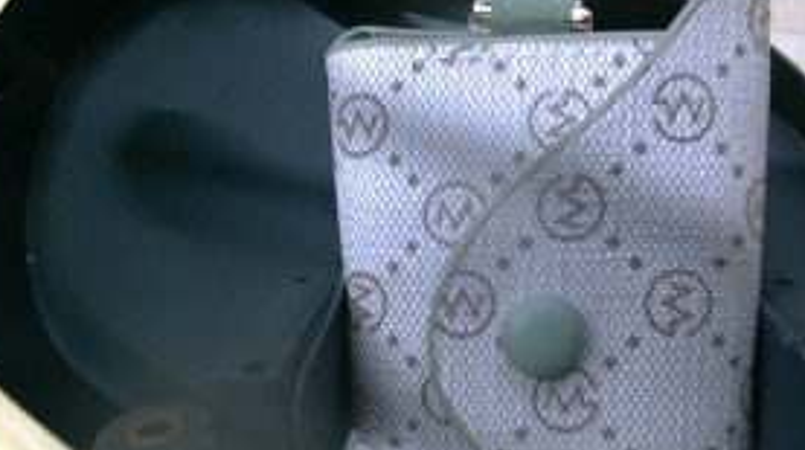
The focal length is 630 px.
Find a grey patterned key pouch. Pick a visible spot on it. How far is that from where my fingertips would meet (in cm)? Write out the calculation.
Where the fingertips would meet: pixel (528, 303), depth ~ 11.2 cm
Grey patterned key pouch: pixel (550, 158), depth ~ 7.7 cm
Ahead = object depth - fingertip depth = 7.7 - 11.2 = -3.5 cm
Right of the fingertips ~ 0.0 cm
Down from the fingertips ~ -2.0 cm
Straight-line distance = sqrt(ahead**2 + right**2 + down**2) = sqrt((-3.5)**2 + 0.0**2 + (-2.0)**2) = 4.0 cm
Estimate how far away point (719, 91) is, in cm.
7.4
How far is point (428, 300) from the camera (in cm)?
8.1
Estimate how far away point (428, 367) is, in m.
0.082
